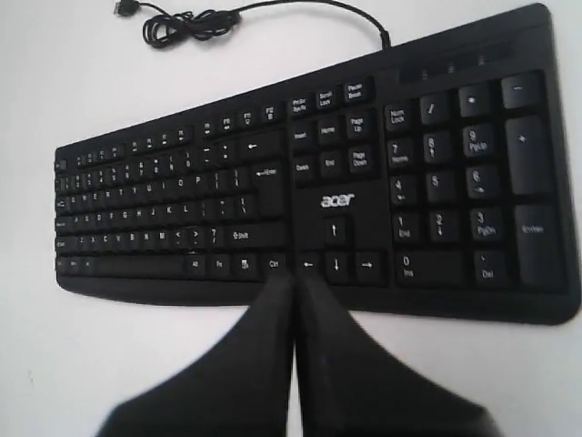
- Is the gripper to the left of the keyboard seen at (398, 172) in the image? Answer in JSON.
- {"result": true}
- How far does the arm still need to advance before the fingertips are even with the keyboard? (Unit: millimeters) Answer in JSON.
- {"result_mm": 124}
